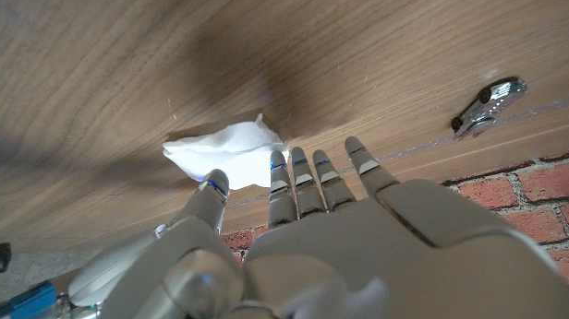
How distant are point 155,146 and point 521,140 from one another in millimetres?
507

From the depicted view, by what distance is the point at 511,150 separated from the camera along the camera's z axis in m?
0.355

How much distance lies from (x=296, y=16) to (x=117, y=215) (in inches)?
17.63

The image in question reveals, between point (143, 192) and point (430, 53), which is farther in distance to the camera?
point (143, 192)

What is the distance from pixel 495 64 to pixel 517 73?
0.035 m

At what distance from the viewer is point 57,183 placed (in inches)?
9.39

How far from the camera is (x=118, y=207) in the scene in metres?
0.347

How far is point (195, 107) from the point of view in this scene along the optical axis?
163 millimetres

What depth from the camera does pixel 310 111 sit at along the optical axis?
187 millimetres

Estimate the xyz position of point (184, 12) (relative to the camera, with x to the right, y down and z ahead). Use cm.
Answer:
(-5.0, -6.7, 10.4)

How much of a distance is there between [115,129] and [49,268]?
78.1 centimetres

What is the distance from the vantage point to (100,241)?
57.1cm

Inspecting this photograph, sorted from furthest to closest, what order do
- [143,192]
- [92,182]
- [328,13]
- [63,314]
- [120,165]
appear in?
[143,192], [92,182], [120,165], [63,314], [328,13]

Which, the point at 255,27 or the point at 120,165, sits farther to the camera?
the point at 120,165

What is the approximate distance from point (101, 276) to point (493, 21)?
0.309 metres

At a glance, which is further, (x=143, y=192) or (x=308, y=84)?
(x=143, y=192)

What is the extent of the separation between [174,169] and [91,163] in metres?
0.076

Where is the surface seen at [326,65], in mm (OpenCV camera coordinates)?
(29, -60, 145)

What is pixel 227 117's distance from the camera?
0.178 meters

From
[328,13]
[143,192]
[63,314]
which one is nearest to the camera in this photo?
[328,13]

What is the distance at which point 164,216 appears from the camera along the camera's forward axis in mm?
427

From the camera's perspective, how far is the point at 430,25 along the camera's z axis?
0.425ft

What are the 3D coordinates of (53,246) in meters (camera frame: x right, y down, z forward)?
(-0.625, 0.217, 0.543)
